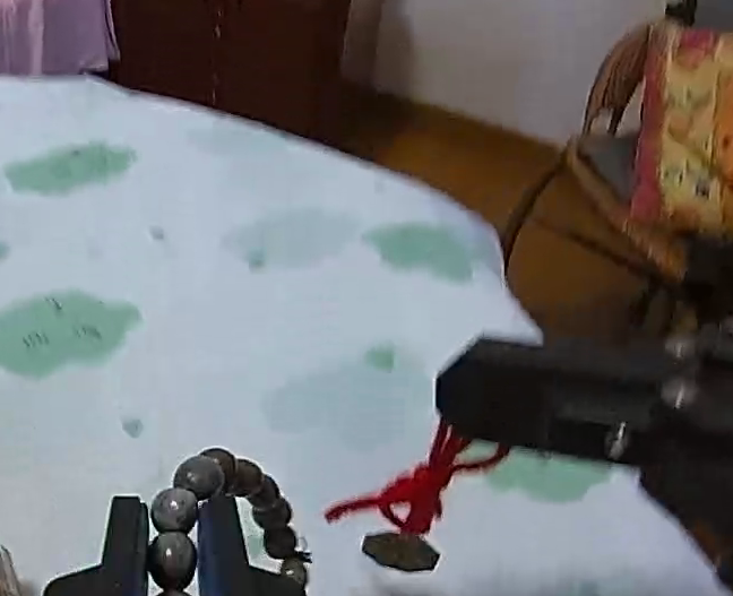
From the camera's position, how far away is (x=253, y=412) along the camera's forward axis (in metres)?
0.252

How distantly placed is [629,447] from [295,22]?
4.412ft

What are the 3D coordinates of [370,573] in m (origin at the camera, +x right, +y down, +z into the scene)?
(0.005, 0.087, 0.212)

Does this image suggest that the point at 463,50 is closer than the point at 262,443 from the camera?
No

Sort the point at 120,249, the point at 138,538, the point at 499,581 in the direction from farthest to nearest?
the point at 120,249
the point at 499,581
the point at 138,538

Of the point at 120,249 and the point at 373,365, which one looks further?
the point at 120,249

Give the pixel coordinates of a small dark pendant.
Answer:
(403, 550)

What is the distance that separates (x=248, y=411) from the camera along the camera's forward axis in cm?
25.2

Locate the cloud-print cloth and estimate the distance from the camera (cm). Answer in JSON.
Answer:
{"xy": [46, 261], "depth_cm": 28.9}

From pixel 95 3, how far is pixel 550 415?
1.440 meters

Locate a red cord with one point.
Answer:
(420, 487)

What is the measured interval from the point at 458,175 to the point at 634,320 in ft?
1.856

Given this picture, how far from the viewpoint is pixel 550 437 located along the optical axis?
0.124m

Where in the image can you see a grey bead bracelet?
(227, 476)

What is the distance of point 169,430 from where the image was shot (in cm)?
23.8

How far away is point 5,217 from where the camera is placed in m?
0.304

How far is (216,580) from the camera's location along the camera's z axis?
3.60 inches

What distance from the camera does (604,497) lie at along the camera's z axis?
0.815 feet

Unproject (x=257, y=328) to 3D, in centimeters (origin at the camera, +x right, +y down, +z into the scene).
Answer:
(-4.5, 1.3, 28.4)

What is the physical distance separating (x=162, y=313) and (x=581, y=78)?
5.387ft

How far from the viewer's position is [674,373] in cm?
12.3
